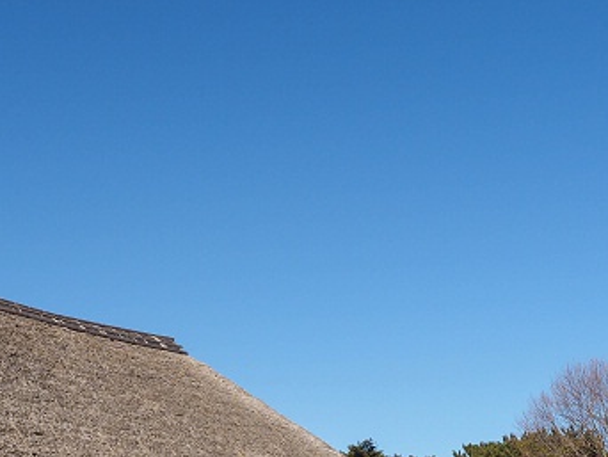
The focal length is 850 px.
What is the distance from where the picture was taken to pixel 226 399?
63.5ft

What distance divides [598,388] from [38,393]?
987 inches

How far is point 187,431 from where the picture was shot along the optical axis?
53.4 feet

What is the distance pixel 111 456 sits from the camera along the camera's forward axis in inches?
539

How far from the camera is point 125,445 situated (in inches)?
564

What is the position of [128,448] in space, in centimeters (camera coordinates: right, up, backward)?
(-303, -383, -1427)

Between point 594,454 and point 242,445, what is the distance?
20620mm

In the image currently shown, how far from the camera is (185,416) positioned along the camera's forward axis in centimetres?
1697

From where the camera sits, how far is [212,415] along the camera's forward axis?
17.8 m

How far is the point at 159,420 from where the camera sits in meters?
16.1

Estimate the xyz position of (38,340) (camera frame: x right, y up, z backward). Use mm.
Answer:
(-5371, -2272, -16699)

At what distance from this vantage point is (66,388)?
15322 millimetres

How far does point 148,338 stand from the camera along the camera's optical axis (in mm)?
20729

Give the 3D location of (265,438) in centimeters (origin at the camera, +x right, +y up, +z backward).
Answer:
(-83, -454, -1797)
